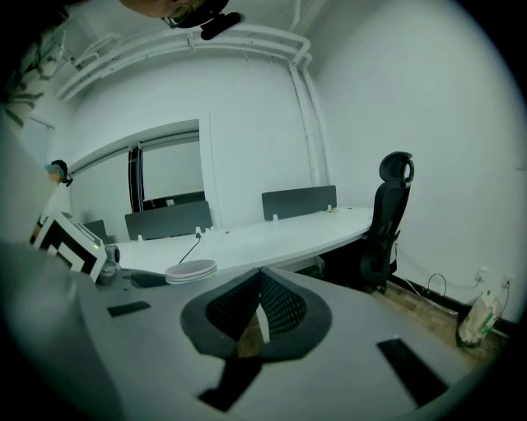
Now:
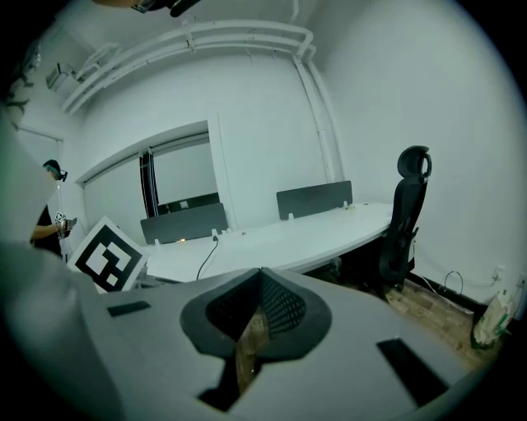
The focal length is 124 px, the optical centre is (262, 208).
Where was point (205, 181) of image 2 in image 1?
[192, 179]
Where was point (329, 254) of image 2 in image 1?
[309, 252]
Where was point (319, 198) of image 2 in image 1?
[303, 201]
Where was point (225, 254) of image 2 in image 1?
[206, 251]
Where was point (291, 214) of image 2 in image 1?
[275, 215]
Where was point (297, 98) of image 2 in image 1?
[289, 103]
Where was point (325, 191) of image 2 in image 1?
[310, 194]
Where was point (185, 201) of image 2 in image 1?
[171, 199]
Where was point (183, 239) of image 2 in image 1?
[167, 236]
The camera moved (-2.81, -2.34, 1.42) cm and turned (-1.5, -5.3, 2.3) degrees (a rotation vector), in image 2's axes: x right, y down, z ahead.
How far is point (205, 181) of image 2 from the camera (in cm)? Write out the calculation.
Match in image 1: (192, 179)
Lens distortion: too large to triangulate
Depth by eye ≈ 116.3 cm
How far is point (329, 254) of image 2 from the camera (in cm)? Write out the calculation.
Match in image 1: (309, 252)
Lens distortion: too large to triangulate
Depth by eye ≈ 46.4 cm
